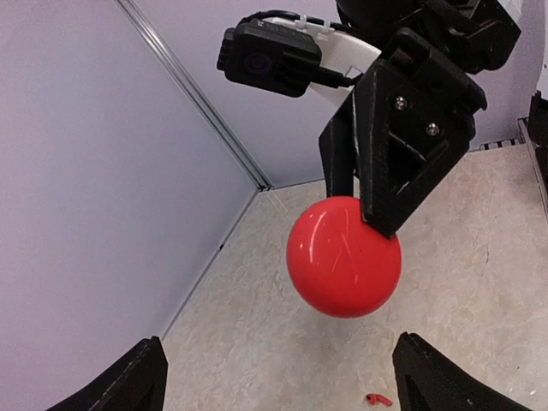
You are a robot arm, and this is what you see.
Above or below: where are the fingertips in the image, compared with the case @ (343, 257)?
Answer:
Below
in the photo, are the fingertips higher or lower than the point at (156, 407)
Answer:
Higher
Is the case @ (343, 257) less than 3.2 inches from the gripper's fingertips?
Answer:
Yes
